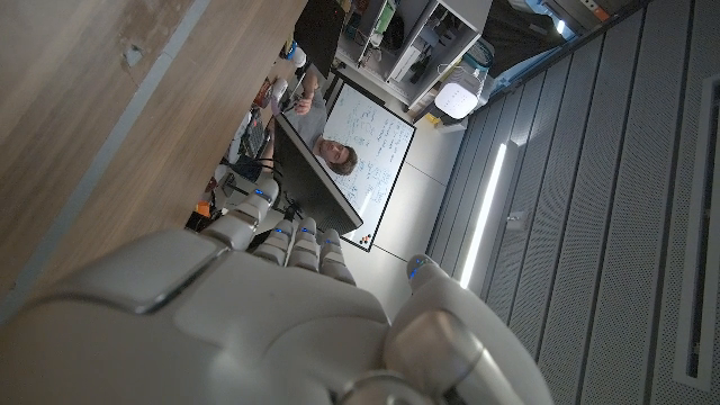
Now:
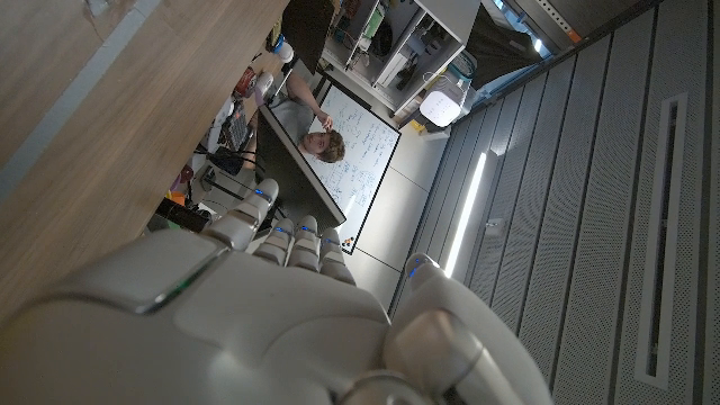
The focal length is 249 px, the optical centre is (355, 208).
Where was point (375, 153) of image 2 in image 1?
[390, 149]
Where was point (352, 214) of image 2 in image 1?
[368, 211]
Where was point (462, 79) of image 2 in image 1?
[479, 68]
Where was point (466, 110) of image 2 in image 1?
[483, 100]
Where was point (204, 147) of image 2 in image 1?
[226, 159]
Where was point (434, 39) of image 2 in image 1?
[448, 30]
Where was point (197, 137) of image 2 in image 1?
[220, 154]
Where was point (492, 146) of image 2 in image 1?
[512, 136]
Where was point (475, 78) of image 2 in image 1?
[492, 66]
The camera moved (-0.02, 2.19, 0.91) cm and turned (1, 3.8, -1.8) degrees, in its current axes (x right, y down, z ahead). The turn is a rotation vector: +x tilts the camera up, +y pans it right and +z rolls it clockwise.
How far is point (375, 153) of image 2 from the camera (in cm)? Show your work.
Match in image 1: (390, 149)
Lens distortion: small
Without the rotation = (390, 149) rotated by (-1, -3.8, 1.8) degrees = (375, 155)
Shift in y = 155 − 153 = 2 px, too small to triangulate
Depth ≈ 232.8 cm
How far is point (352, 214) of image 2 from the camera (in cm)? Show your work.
Match in image 1: (368, 211)
Lens distortion: small
Without the rotation = (368, 211) rotated by (-1, -3.8, 1.8) degrees = (351, 215)
Shift in x = 351 − 352 = -1 px, too small to triangulate
Depth ≈ 219.6 cm
